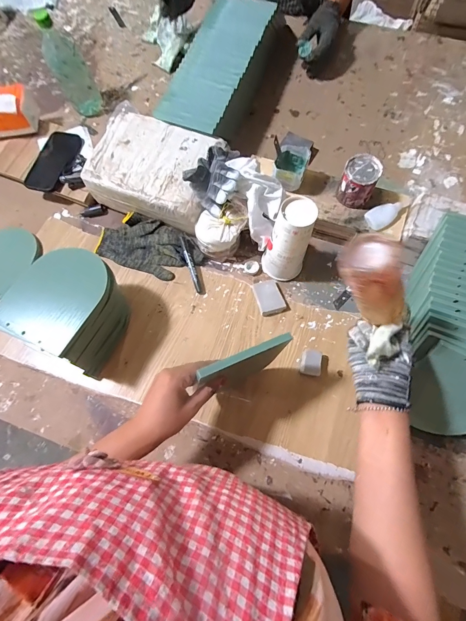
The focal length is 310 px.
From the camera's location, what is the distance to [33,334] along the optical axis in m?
0.484

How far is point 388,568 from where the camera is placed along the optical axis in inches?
12.42

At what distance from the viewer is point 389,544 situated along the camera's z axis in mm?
324

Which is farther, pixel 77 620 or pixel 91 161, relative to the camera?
pixel 91 161

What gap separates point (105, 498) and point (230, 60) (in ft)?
2.800

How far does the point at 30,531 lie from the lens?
0.164 metres

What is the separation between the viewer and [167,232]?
68.0 centimetres

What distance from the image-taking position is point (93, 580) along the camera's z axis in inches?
5.83

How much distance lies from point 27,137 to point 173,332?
0.646 meters

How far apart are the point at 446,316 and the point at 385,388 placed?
0.178m

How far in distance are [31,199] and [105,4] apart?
0.677m

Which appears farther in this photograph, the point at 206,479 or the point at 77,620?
the point at 206,479

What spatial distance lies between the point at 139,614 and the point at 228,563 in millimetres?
62

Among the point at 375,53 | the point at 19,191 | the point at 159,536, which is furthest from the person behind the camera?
the point at 375,53

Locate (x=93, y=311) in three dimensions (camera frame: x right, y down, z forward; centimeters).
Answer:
(-22.4, 0.1, 49.8)

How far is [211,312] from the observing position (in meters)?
0.638

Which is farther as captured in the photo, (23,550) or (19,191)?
(19,191)

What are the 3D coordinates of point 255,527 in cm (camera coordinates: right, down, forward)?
(1.6, 15.5, 22.0)

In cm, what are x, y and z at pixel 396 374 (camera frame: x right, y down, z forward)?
(20.1, 7.9, 38.0)

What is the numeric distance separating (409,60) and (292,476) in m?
1.054

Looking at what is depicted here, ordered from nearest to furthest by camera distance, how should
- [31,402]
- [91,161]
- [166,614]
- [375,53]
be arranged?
[166,614] → [31,402] → [91,161] → [375,53]

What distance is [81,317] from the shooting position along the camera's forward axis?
484 millimetres

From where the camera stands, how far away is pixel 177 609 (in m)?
0.157
